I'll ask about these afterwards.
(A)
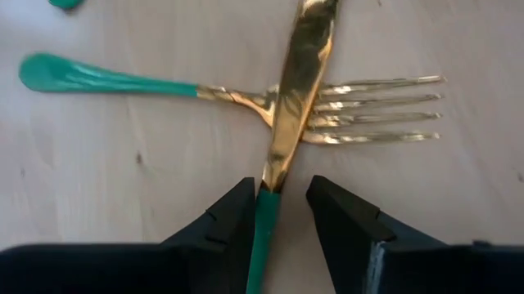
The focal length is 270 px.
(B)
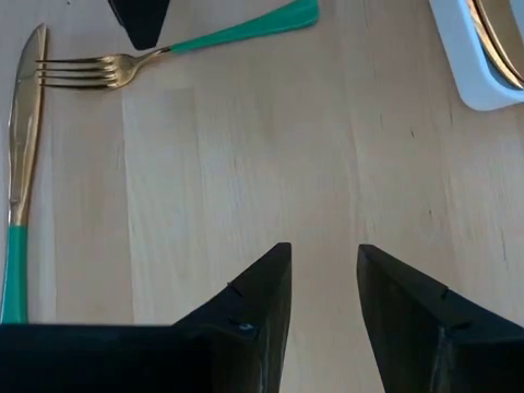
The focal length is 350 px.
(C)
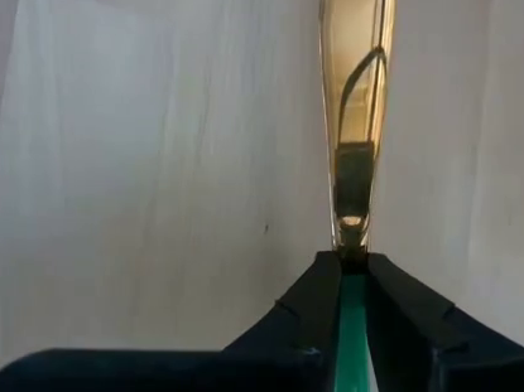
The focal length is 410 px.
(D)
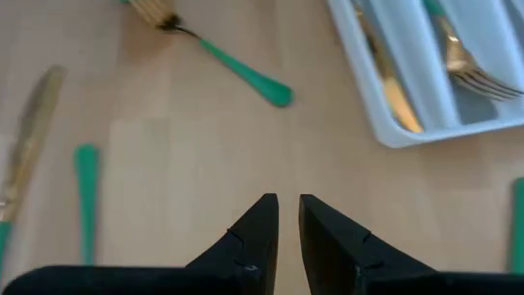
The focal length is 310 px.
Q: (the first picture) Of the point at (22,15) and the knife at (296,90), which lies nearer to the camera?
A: knife at (296,90)
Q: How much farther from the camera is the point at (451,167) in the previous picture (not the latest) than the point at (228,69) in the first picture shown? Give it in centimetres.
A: 2.3
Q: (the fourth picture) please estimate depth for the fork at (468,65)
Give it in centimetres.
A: 25.2
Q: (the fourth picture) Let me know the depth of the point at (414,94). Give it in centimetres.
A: 24.6
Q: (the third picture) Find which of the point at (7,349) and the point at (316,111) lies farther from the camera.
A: point at (316,111)
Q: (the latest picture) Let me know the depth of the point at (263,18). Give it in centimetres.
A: 27.7
